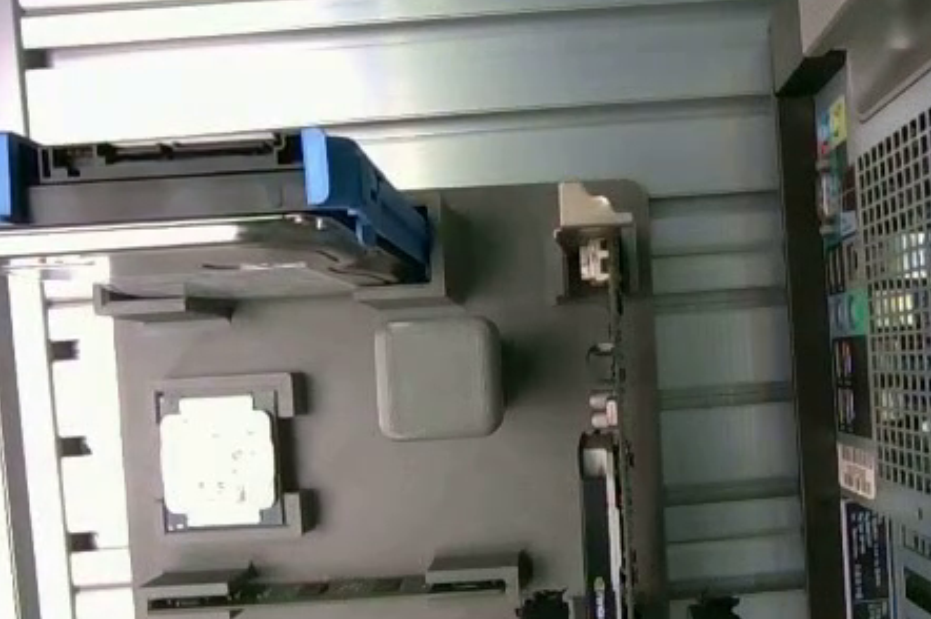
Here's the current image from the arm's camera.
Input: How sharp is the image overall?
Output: Slightly blurry
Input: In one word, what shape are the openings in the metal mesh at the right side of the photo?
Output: Square
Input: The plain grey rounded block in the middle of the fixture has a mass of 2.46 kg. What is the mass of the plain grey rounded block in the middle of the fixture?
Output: Its mass is 2.46 kg.
Input: Which one is more in the foreground, the item located at (607, 542) or the item located at (441, 380)?
Output: The item located at (441, 380)
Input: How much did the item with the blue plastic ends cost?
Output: The photo can't tell us what it cost.
Input: the item located at (441, 380) how wide
No need to be exact.
Output: 3 cm
